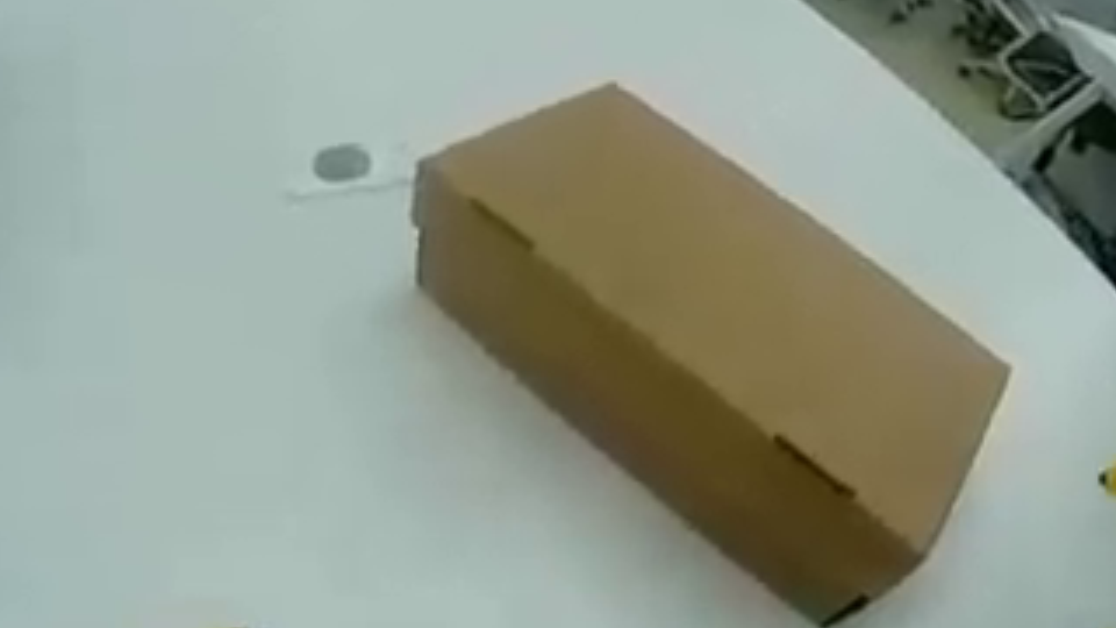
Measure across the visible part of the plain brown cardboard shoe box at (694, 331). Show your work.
Physical size ≈ 16.7 cm
Edges: (603, 448), (792, 206)
Size in the image = √((792 − 603)² + (448 − 206)²) = 307 px
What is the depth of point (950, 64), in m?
3.49
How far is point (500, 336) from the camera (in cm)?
37.2
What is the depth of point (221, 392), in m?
0.32
